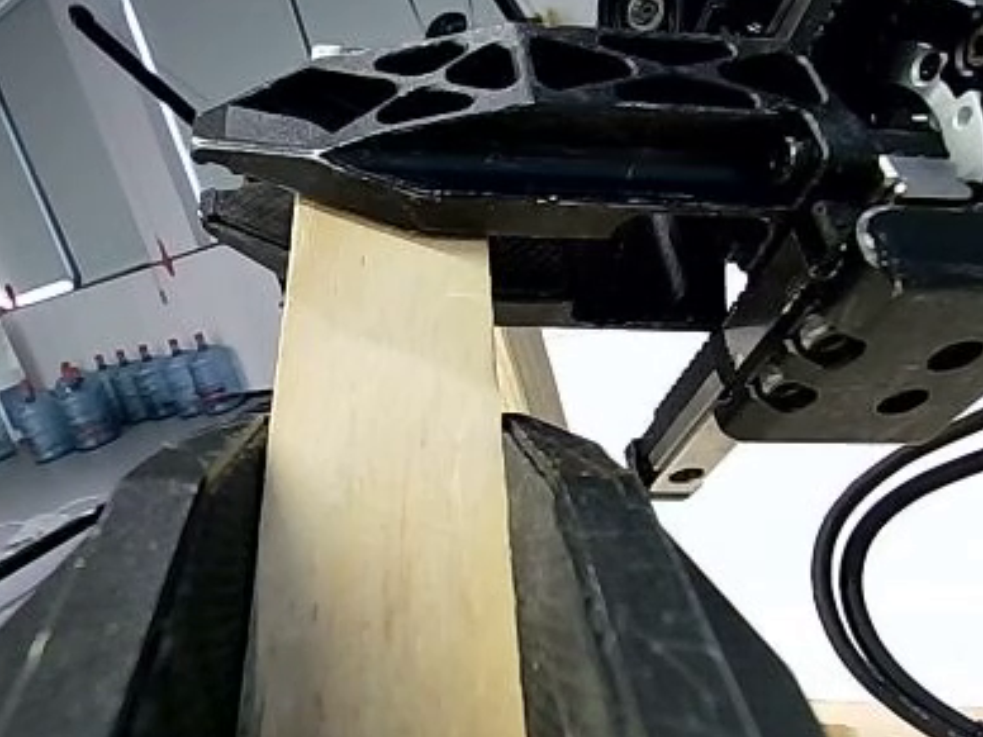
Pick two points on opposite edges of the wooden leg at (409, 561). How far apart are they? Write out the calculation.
Physical size ≈ 2.7 cm
Edges: (258, 574), (508, 554)
Size in pixels = √((508 − 258)² + (574 − 554)²) = 251 px
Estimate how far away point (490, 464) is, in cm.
8.8
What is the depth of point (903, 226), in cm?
9.0
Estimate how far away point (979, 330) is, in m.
0.094
